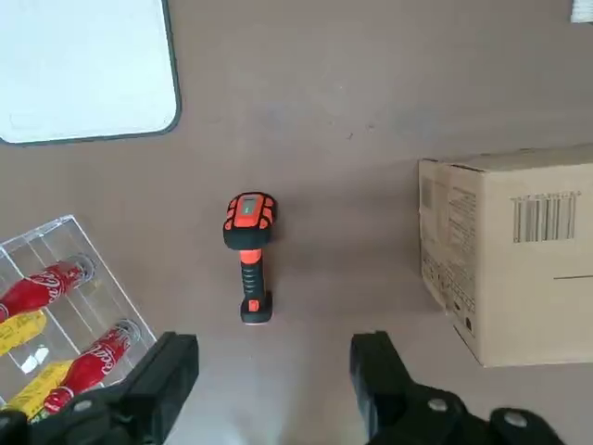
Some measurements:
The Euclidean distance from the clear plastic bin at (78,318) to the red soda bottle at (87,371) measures 15.5 centimetres.
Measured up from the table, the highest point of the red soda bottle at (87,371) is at 18.4 centimetres.
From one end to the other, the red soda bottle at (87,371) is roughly 18.4 centimetres.
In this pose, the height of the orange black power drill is 9.9 centimetres.
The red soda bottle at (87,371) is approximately 4.7 centimetres in width.
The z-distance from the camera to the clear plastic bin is 63.7 centimetres.
